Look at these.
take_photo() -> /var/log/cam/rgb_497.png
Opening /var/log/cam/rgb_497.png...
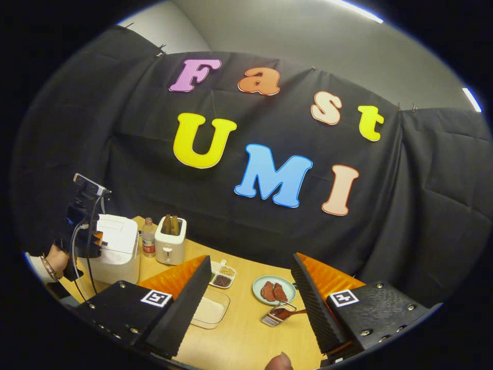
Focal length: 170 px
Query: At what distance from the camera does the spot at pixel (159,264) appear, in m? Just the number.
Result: 0.566
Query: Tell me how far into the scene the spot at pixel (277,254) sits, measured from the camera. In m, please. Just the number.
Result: 0.872
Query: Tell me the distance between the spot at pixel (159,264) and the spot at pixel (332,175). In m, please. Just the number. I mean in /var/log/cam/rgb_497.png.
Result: 0.981
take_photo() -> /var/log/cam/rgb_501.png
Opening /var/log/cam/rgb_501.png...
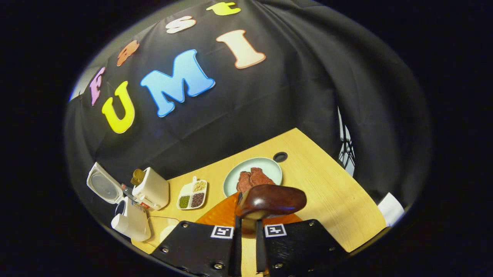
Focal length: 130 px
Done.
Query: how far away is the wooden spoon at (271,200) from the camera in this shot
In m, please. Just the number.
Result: 0.060
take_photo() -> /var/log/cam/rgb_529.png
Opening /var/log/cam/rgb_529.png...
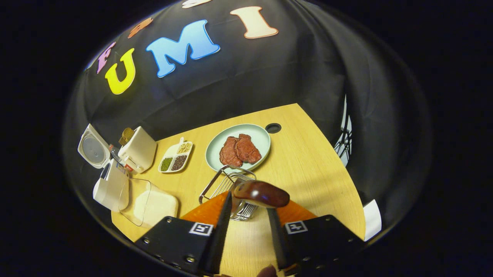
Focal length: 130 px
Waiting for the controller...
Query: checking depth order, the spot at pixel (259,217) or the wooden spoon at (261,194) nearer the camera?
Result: wooden spoon at (261,194)
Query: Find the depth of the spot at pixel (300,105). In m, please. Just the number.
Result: 0.591
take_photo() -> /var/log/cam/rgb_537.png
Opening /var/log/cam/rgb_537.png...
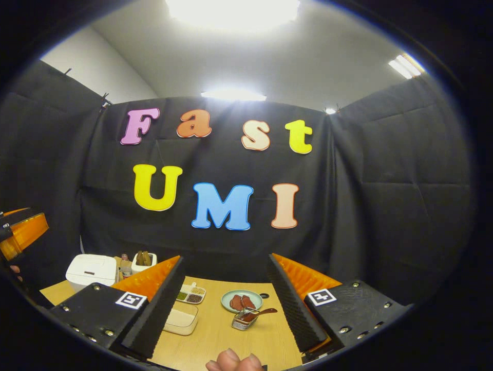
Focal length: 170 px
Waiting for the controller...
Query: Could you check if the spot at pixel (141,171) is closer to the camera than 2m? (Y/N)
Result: Y.
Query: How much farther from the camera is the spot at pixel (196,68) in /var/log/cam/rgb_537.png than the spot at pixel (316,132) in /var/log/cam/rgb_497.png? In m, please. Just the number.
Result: 1.226
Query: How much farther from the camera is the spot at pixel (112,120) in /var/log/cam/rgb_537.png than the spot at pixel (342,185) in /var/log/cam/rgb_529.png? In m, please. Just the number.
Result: 0.663
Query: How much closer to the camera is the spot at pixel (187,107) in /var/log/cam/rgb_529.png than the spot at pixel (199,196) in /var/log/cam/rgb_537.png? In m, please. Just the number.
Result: 0.353
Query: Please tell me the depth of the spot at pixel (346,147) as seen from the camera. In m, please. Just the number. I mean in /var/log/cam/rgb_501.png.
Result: 0.626
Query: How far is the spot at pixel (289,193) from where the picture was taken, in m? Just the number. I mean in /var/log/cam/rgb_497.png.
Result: 0.828
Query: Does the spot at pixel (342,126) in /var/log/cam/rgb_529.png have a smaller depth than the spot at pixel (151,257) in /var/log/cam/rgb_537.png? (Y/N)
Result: Y.
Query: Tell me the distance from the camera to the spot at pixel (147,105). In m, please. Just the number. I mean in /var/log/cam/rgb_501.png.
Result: 0.479
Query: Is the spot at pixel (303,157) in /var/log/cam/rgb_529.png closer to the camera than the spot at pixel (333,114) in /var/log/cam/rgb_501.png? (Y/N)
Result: Y.
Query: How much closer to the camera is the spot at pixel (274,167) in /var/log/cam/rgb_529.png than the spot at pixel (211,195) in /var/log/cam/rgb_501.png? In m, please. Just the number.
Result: 0.102
